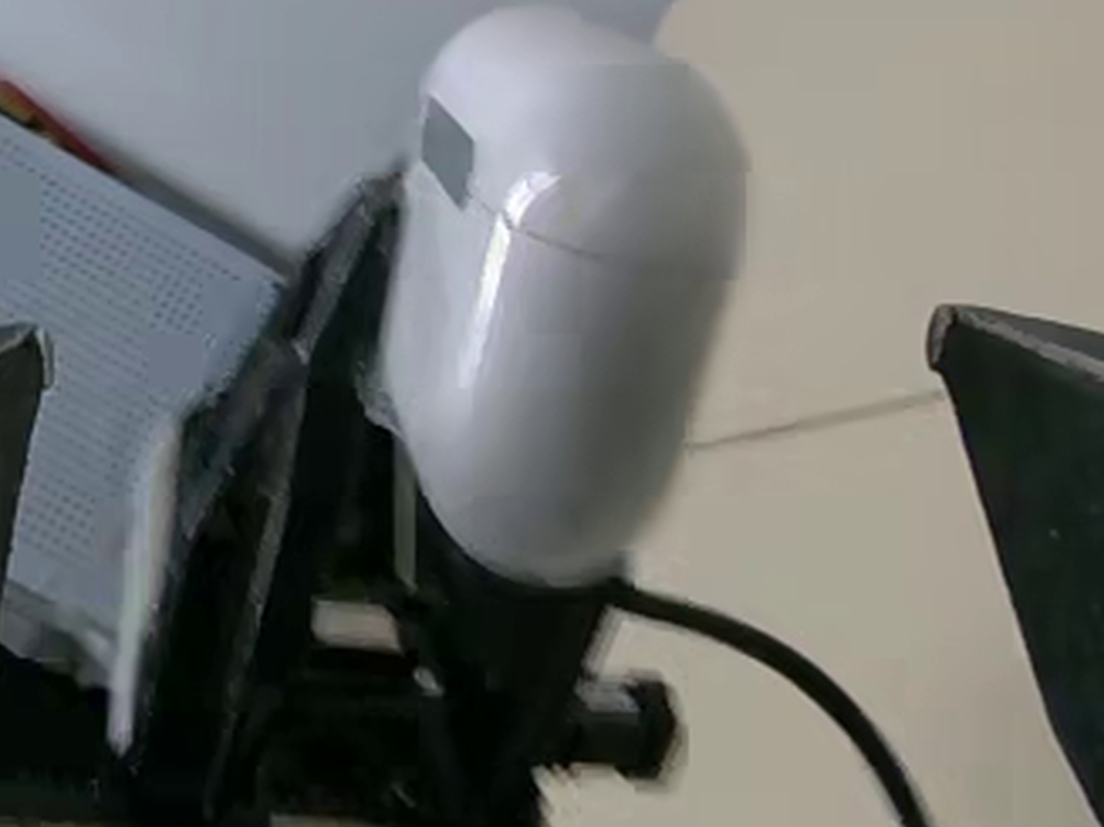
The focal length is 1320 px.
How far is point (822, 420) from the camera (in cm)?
46.5
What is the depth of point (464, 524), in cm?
11.4
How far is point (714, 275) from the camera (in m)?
0.099
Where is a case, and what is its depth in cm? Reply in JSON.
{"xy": [565, 275], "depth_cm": 9.6}
